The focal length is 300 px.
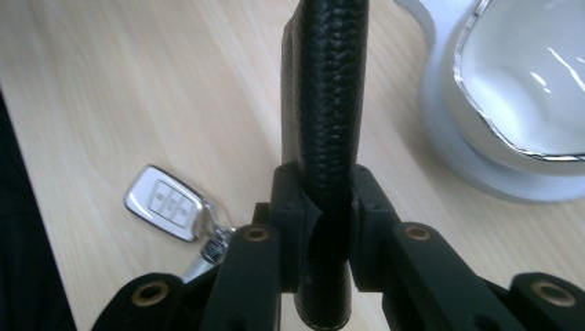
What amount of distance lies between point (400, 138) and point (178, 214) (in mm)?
185

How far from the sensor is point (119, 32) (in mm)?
278

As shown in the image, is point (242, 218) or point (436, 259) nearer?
point (436, 259)

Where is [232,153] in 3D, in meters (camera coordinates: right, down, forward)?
(-0.049, -0.010, 0.249)

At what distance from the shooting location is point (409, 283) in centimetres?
5.8

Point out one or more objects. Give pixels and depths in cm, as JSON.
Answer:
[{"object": "key fob", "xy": [166, 202], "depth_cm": 22.3}, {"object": "black wallet", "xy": [323, 124], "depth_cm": 8.0}]

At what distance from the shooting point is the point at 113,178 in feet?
0.805

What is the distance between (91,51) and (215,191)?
7.05 inches

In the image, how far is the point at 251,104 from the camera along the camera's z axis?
0.259 m

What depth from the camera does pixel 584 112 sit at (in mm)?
212

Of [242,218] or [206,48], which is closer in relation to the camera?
[242,218]

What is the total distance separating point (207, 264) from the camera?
0.724ft

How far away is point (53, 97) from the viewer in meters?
0.264

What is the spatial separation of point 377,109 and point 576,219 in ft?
0.569

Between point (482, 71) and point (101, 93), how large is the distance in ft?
1.062

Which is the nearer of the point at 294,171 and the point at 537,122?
the point at 294,171

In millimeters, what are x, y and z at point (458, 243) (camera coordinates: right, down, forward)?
(127, 60, 227)

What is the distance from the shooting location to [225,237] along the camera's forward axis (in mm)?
226
